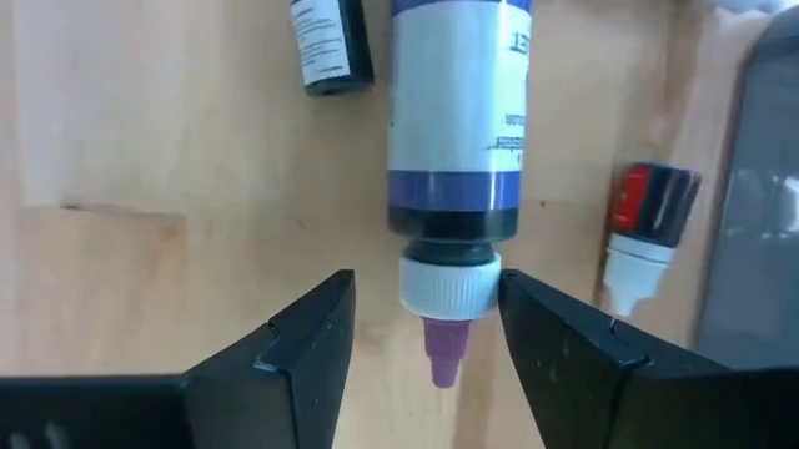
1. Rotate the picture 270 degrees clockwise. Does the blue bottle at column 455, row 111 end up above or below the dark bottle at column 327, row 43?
above
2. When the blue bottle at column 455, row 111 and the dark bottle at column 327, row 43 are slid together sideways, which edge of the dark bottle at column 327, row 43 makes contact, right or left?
right
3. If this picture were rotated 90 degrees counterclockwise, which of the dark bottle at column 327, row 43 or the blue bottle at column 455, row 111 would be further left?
the dark bottle
